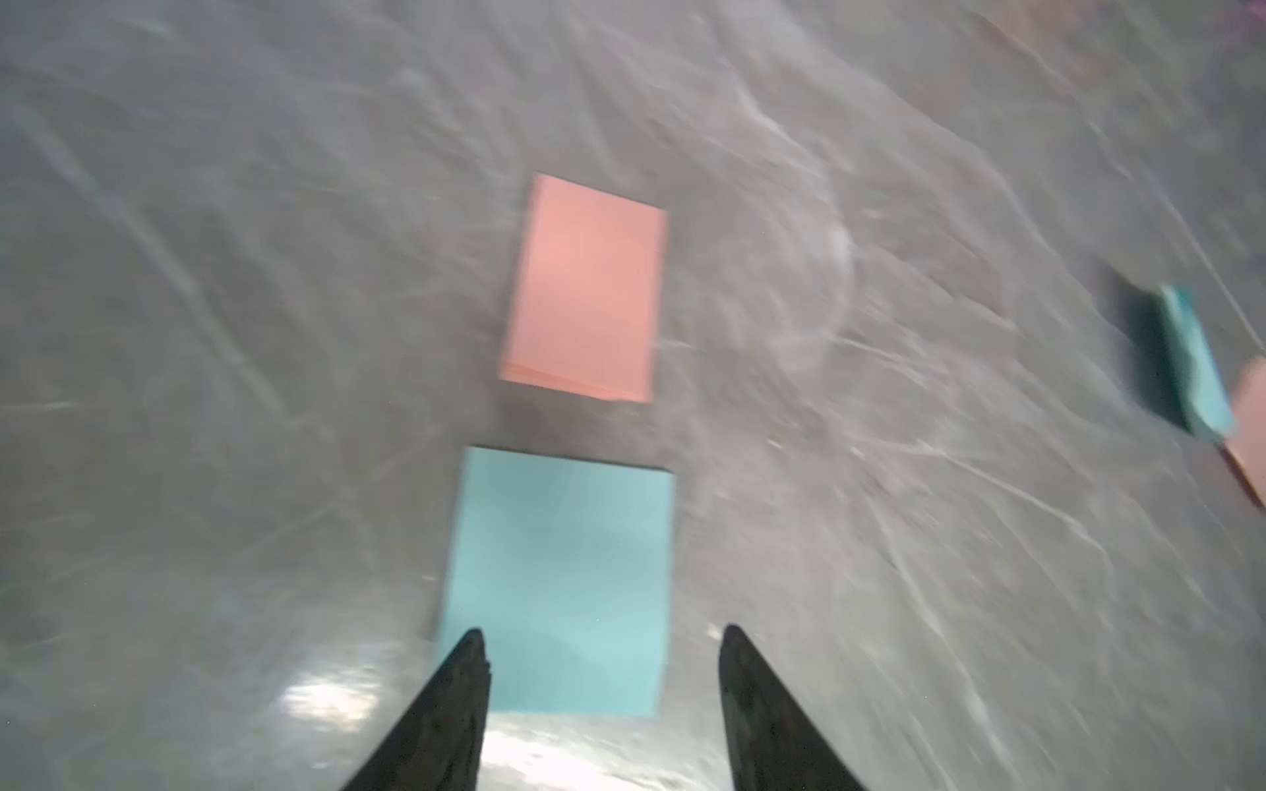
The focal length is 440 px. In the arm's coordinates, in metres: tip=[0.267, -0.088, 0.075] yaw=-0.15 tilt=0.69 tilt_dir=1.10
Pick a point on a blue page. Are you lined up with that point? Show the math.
Blue page: at (560, 558)
Going straight down, the gripper lands at: (568, 587)
Gap right in the image ≈ -0.002 m
Gap up in the image ≈ 0.010 m
Image right, in the arm's axes = (cos(yaw), sin(yaw)) = (cos(-0.15), sin(-0.15)) = (0.989, -0.149)
Image up, in the arm's axes = (-sin(yaw), cos(yaw)) = (0.149, 0.989)
Move = gap right × image right + gap up × image up = -0.002 × (0.989, -0.149) + 0.010 × (0.149, 0.989) = (0.000, 0.010) m
Target = tip + move = (0.267, -0.088) + (0.000, 0.010) = (0.267, -0.078) m
Distance to move = √(0.000² + 0.010²) = 0.010 m
Lined up (within 0.02 m)? 0.010 < 0.02, so yes
